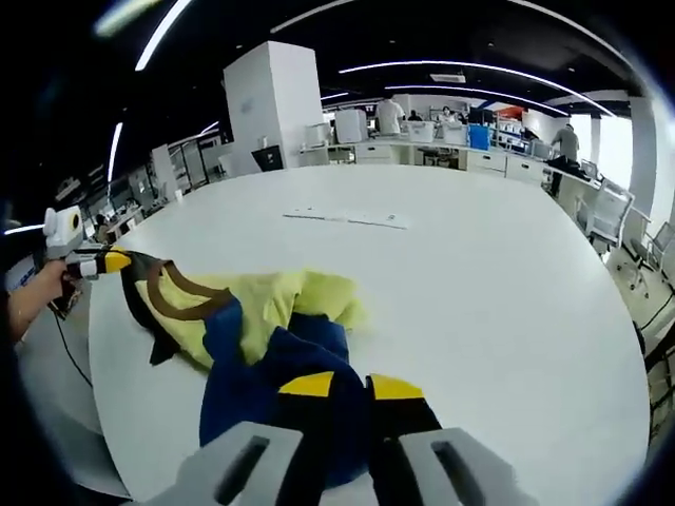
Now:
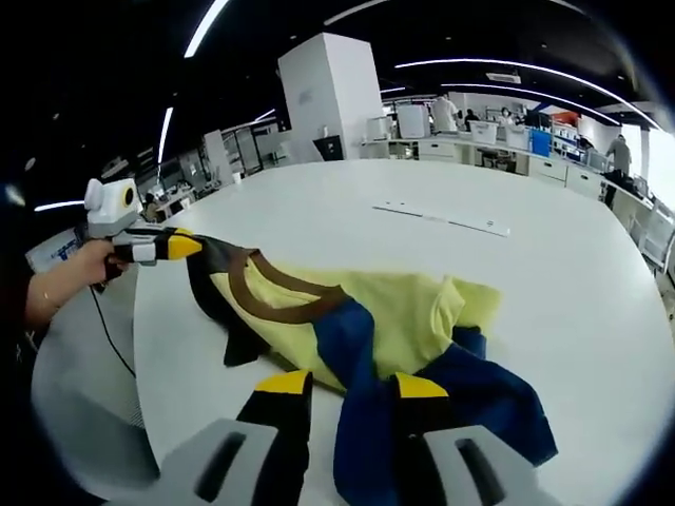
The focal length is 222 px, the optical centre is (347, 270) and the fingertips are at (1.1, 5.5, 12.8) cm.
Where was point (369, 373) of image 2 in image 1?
[238, 356]
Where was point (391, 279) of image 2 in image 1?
[264, 279]
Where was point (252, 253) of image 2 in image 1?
[166, 263]
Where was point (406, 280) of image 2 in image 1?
[272, 277]
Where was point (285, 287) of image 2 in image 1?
[188, 292]
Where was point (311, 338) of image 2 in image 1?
[201, 332]
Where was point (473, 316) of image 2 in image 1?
[319, 305]
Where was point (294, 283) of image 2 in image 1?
[195, 288]
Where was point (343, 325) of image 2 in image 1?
[220, 319]
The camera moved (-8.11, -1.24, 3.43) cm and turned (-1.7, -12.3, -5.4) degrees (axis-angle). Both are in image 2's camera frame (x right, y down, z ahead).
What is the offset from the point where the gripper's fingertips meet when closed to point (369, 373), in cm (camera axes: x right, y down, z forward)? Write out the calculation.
Same point in image 1: (238, 356)
Lens distortion: too large to triangulate
Estimated depth ≈ 14.6 cm
Right of the camera ≈ 1.6 cm
Down from the camera ≈ 7.4 cm
From the fingertips = (right, down, depth) − fingertips = (1.6, 7.4, 14.6) − (1.1, 5.5, 12.8) = (0.5, 1.9, 1.8) cm
Is that point where the fingertips would close? no
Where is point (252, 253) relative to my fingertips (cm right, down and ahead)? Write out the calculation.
Same point in image 1: (166, 263)
Lens distortion: too large to triangulate
Estimated depth ≈ 24.3 cm
Right of the camera ≈ -11.1 cm
Down from the camera ≈ -2.0 cm
From the fingertips = (right, down, depth) − fingertips = (-11.1, -2.0, 24.3) − (1.1, 5.5, 12.8) = (-12.2, -7.5, 11.5) cm
Is that point where the fingertips would close? no
